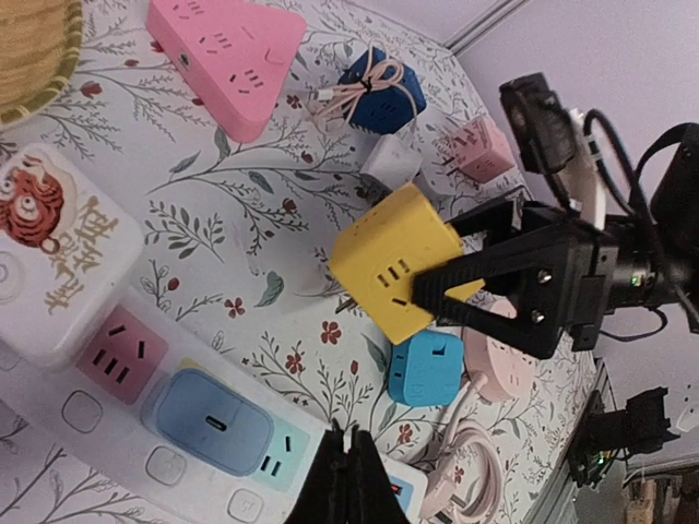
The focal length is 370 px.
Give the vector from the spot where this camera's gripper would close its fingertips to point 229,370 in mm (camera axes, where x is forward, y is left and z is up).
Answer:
(70, 55, -2)

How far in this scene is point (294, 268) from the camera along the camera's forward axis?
9.68 inches

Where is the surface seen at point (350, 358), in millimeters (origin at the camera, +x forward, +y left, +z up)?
(247, -3, -69)

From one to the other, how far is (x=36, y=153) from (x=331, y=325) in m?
0.20

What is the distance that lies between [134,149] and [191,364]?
13.9cm

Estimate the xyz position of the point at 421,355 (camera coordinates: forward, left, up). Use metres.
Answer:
(0.255, -0.053, -0.070)

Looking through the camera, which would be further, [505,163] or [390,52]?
[390,52]

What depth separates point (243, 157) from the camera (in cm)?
25.1

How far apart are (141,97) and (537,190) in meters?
0.67

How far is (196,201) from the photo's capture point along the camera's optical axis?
217mm

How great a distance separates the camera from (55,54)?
0.510ft

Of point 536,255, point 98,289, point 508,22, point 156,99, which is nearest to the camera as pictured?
point 98,289

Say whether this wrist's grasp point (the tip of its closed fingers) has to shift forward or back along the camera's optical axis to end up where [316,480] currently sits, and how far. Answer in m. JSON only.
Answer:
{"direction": "back", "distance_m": 0.027}

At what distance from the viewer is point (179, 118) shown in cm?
22.8

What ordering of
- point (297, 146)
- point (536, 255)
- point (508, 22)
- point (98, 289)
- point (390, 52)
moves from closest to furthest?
1. point (98, 289)
2. point (536, 255)
3. point (297, 146)
4. point (390, 52)
5. point (508, 22)

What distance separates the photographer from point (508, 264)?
16.3 centimetres

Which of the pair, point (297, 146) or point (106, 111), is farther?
point (297, 146)

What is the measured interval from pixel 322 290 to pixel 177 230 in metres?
0.10

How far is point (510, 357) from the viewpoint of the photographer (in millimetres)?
324

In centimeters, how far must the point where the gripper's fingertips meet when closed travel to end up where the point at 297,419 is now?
9.1

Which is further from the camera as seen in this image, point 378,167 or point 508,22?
point 508,22

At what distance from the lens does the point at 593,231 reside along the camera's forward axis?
0.524ft

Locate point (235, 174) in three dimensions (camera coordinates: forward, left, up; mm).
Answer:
(242, 76, 56)

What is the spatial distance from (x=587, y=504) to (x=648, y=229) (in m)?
0.48

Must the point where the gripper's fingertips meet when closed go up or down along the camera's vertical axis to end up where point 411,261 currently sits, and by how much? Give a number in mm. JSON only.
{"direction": "up", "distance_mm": 50}

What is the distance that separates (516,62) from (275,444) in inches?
31.05

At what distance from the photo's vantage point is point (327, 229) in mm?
276
